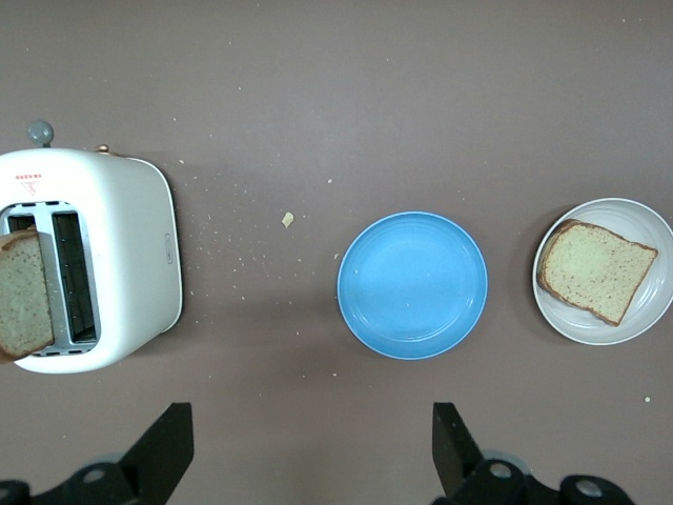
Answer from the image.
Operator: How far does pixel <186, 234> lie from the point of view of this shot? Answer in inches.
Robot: Approx. 21.5 in
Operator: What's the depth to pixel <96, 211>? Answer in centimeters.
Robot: Approx. 38.2 cm
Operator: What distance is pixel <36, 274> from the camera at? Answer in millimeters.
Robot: Approx. 382 mm
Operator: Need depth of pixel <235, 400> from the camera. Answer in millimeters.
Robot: Approx. 577 mm
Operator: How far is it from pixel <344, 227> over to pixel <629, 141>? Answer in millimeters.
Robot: Approx. 397 mm
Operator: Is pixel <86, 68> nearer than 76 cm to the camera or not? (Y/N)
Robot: Y
